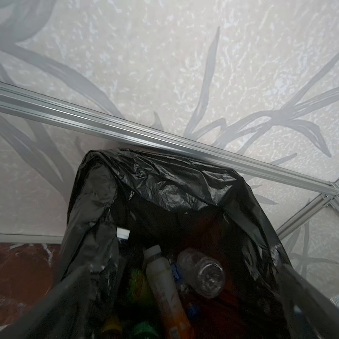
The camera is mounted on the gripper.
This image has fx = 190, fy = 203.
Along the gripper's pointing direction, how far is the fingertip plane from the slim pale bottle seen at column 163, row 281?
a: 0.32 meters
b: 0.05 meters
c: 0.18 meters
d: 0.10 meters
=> c: 0.18 meters
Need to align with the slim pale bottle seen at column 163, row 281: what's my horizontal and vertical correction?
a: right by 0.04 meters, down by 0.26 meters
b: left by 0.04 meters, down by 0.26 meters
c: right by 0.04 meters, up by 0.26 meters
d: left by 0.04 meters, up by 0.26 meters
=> b: left by 0.04 meters, down by 0.26 meters
